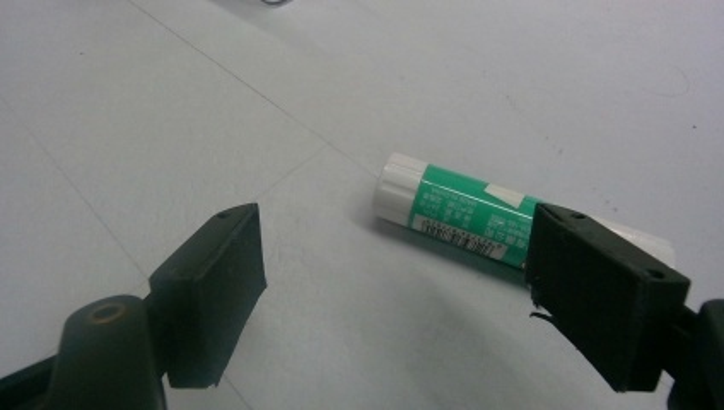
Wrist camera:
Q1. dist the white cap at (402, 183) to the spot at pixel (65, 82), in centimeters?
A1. roughly 19.1 cm

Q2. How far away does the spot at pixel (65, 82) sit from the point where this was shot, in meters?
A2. I'd estimate 0.195 m.

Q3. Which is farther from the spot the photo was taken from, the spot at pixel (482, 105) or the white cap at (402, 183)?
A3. That's the spot at pixel (482, 105).

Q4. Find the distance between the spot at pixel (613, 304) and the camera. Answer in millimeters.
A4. Close to 69 mm.

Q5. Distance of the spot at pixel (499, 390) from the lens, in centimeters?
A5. 11.8 cm.

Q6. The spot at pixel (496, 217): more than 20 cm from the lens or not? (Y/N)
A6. N

